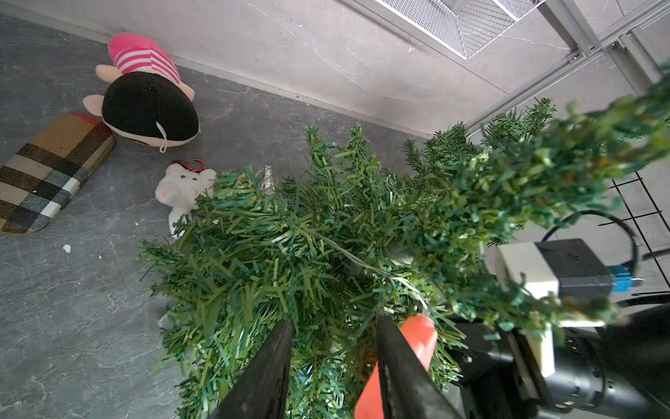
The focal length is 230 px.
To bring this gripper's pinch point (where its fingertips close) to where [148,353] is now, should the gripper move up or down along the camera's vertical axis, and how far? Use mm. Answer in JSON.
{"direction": "down", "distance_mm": 133}

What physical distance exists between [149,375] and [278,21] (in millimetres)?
560

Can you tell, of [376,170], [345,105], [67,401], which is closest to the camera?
[376,170]

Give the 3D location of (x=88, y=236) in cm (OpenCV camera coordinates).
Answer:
(-32.4, 4.5, 30.8)

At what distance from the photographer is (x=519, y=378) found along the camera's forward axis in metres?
0.165

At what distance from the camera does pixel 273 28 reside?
45.6 centimetres

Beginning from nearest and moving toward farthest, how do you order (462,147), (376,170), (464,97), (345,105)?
(376,170) < (462,147) < (345,105) < (464,97)

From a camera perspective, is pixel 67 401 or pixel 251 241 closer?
pixel 251 241

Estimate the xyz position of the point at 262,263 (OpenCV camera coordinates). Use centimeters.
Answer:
(-3.9, 3.2, 12.8)

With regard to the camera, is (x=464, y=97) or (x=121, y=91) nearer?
(x=121, y=91)

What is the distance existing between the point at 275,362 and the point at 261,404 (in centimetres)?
1.1

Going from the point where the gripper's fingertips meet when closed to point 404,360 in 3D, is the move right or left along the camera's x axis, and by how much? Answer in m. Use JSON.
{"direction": "right", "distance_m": 0.022}

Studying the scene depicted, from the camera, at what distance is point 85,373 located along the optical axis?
0.269m

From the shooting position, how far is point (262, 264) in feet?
0.420

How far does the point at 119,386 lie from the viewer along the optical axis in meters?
0.278

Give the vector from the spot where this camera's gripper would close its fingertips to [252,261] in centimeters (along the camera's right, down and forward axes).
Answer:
(-4.5, -1.9, 3.2)

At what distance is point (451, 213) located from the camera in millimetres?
98

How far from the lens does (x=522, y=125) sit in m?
0.376

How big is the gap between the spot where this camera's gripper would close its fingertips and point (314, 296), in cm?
4.0

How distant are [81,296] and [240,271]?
0.313m

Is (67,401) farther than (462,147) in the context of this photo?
No

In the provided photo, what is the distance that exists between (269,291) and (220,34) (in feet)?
1.680

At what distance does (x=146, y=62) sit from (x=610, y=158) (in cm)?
49.5

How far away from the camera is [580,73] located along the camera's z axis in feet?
2.074

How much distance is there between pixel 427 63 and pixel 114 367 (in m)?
0.773

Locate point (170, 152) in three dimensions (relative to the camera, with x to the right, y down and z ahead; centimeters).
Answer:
(-27.5, -7.6, 39.3)

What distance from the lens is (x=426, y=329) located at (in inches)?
5.04
